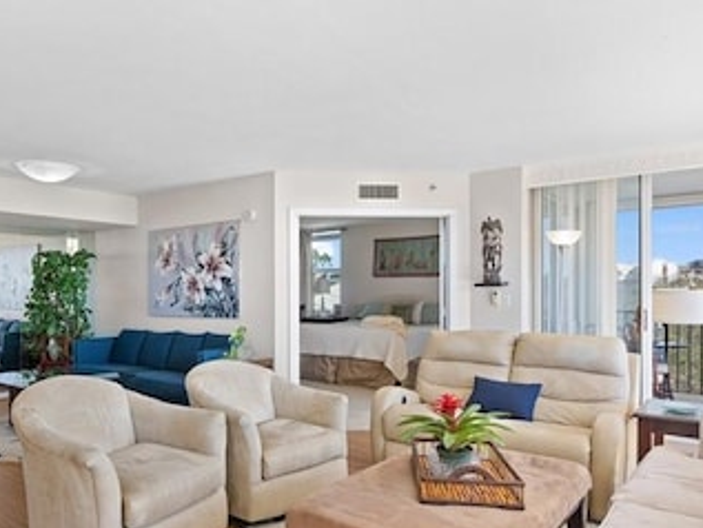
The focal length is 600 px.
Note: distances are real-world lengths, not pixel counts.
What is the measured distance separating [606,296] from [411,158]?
2.05 meters

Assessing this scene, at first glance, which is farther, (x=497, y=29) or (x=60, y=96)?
(x=60, y=96)

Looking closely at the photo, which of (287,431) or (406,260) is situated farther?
(406,260)

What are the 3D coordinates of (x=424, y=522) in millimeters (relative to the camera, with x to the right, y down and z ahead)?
(240, 895, 2068)

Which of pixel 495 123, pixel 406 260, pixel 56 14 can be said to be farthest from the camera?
pixel 406 260

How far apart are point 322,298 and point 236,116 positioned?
6.88 metres

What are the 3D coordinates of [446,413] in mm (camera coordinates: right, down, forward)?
(395, 656, 2637)

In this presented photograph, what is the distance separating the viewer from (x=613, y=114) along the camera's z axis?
4.11 metres

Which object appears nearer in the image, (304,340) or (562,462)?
(562,462)

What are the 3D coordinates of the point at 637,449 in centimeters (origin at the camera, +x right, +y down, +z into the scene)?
(172, 115, 388)

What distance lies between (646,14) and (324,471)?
270 cm

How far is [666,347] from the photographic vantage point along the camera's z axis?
6207mm

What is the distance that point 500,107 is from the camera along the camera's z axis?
3.89 m

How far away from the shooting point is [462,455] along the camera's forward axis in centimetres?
256

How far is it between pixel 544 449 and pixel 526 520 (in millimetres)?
1440

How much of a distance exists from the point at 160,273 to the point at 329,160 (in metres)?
2.53

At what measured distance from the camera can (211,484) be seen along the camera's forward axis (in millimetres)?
2753

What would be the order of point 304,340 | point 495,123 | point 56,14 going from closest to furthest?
1. point 56,14
2. point 495,123
3. point 304,340

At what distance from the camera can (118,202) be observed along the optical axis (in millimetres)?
6622

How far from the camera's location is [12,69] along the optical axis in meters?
2.87

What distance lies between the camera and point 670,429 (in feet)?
12.1

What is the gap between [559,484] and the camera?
2.54 metres

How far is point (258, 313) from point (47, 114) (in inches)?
107
